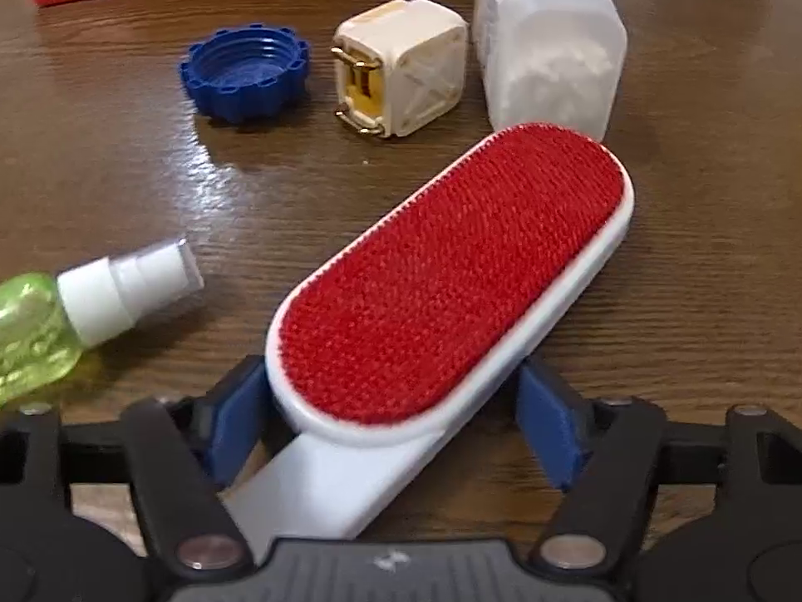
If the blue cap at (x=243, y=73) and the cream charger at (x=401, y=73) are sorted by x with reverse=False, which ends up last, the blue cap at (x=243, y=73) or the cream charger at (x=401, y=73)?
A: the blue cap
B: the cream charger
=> B: the cream charger
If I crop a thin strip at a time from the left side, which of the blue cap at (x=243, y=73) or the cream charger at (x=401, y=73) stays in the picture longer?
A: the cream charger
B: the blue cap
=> A: the cream charger
